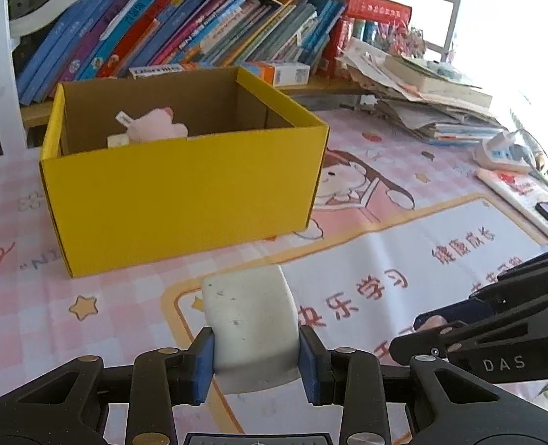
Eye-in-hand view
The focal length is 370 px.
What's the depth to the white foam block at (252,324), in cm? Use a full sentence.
By my estimate, the white foam block at (252,324) is 14.5cm from the camera.
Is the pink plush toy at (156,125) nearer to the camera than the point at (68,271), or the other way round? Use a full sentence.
Of the point at (68,271) and the pink plush toy at (156,125), nearest the camera position is the point at (68,271).
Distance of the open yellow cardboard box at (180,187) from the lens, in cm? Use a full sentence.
The open yellow cardboard box at (180,187) appears at a camera distance of 28.4cm.
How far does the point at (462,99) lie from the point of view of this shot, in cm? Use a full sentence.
Seen from the camera, the point at (462,99) lies at a depth of 62.6cm.
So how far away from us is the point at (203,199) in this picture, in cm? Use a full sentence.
From the viewpoint of this photo, the point at (203,199) is 30.2cm away.
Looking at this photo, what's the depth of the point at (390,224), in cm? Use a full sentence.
The camera's distance to the point at (390,224) comes out to 41.9cm.
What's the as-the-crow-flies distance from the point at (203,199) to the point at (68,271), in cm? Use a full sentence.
The actual distance between the point at (203,199) and the point at (68,271) is close to 14.2cm.
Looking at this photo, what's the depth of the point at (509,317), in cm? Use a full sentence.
In this image, the depth of the point at (509,317) is roughly 13.7cm.
